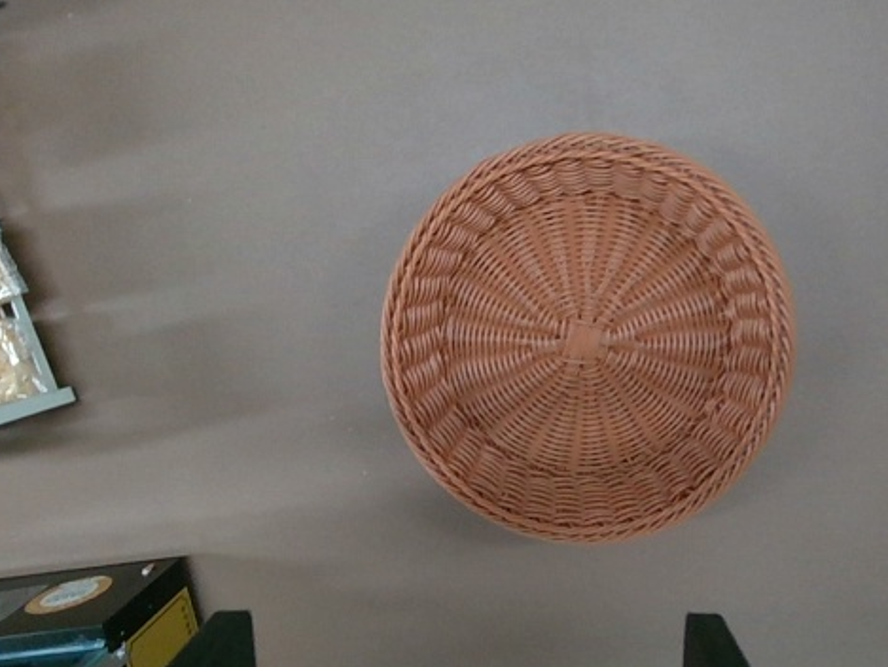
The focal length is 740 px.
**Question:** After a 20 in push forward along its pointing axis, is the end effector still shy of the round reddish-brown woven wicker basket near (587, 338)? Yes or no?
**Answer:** No

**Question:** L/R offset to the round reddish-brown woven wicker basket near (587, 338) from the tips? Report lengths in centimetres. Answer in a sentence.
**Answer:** The left/right displacement of the round reddish-brown woven wicker basket near (587, 338) relative to the tool tip is 5.9 cm right.

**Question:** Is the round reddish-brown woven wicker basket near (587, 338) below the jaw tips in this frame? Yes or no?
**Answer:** No.

